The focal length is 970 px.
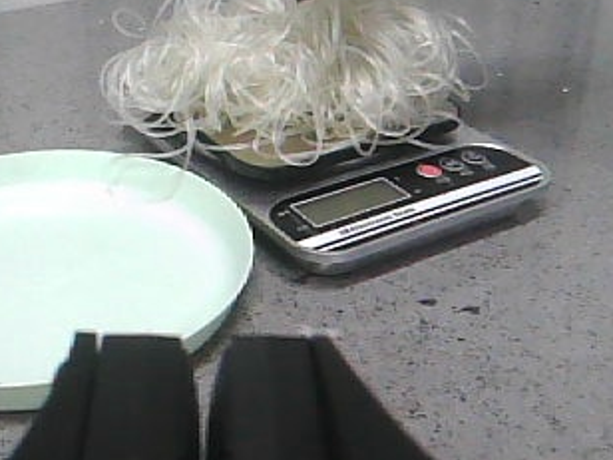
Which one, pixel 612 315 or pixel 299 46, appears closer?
pixel 612 315

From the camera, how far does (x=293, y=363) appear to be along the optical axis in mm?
112

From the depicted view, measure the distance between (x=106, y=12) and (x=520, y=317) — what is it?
1.539 feet

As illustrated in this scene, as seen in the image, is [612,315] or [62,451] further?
[612,315]

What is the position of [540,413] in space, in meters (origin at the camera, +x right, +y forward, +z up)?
(0.082, 0.364, -0.065)

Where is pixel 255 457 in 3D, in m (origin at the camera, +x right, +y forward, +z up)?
(-0.005, 0.095, -0.022)

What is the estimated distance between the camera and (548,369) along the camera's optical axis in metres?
0.39

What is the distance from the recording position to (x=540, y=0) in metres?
0.80

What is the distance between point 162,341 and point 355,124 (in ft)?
1.19

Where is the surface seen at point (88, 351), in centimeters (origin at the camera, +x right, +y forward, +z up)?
(-2.4, 10.9, -1.4)

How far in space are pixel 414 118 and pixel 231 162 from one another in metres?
0.10

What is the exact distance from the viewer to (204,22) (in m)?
0.47

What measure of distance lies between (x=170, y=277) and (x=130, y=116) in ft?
0.34

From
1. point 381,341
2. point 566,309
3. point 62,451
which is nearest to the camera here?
point 62,451

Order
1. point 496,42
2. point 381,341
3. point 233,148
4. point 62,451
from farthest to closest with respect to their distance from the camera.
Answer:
point 496,42, point 233,148, point 381,341, point 62,451

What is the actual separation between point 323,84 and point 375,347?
135 mm

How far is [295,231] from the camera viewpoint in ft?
1.39

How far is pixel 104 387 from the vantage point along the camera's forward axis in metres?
0.10

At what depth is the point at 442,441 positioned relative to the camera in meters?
0.35

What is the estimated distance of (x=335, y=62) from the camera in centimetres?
46.4

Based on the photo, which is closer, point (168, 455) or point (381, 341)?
point (168, 455)

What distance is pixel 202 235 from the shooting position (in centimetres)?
44.2

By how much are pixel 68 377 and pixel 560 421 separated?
28.7 cm
